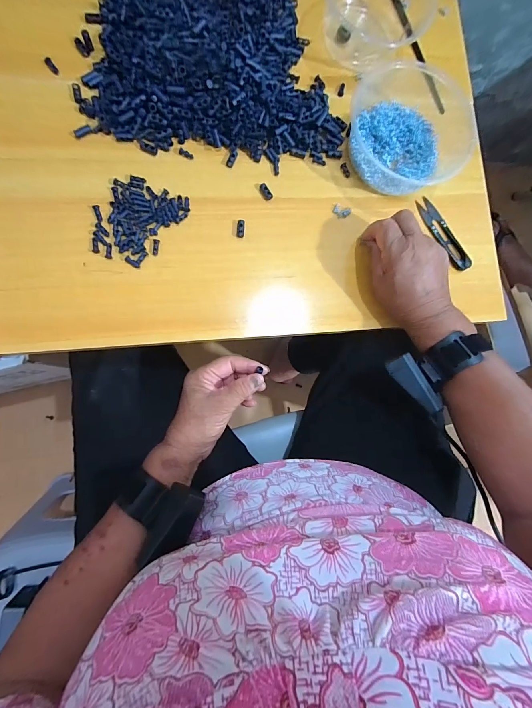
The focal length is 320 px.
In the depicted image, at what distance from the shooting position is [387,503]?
303 mm

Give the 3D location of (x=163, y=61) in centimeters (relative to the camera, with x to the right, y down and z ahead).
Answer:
(-11.0, -31.6, 34.5)

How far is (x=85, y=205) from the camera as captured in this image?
0.342 m

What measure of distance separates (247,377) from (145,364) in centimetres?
15.1

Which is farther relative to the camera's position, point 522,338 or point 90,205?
point 522,338

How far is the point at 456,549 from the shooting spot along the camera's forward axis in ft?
0.666

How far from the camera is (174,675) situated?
0.524 feet

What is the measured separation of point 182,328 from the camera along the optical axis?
35.1 centimetres

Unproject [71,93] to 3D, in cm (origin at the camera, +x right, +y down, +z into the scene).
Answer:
(-21.5, -28.8, 35.4)

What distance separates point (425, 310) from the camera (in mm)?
331

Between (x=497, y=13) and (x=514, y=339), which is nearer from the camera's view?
(x=497, y=13)

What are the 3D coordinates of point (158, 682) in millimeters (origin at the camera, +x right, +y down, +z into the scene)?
(-53, 163, 158)

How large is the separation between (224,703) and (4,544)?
555 mm

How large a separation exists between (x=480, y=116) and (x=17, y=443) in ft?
4.704

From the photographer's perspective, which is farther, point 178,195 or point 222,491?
point 178,195

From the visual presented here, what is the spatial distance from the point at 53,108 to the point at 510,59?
92.1 cm

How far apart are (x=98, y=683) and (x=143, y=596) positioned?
40mm

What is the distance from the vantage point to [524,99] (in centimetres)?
81.3

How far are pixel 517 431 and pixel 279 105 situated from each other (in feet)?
1.353

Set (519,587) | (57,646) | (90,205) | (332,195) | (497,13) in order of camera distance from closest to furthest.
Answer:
(519,587)
(57,646)
(90,205)
(332,195)
(497,13)

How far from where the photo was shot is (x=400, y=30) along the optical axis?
0.405 metres

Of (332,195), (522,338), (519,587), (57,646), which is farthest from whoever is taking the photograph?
(522,338)

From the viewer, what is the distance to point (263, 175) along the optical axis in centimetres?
37.6
